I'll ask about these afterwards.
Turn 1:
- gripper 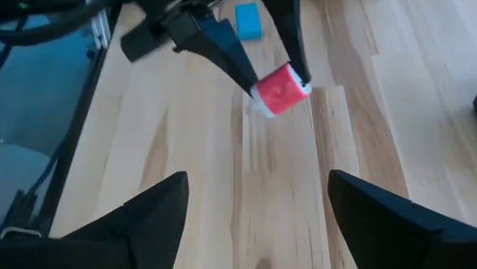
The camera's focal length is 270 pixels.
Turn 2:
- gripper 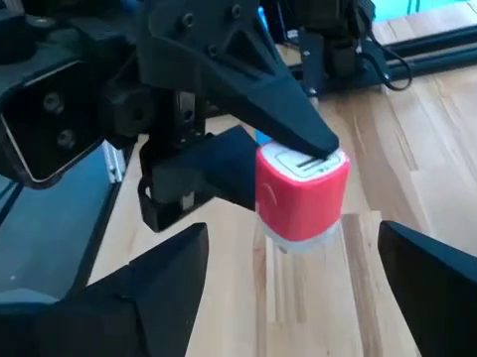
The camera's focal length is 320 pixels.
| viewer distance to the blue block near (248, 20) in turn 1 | 40.8 centimeters |
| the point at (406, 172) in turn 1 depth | 28.5 centimeters |
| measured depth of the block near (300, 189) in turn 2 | 10.5 centimeters |
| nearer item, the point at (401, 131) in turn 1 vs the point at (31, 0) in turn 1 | the point at (401, 131) in turn 1 |
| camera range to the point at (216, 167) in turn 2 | 16.4 centimeters |
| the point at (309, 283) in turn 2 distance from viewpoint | 32.5 centimeters |
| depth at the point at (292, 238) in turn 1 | 27.0 centimeters |
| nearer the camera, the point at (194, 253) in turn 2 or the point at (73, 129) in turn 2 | the point at (194, 253) in turn 2 |
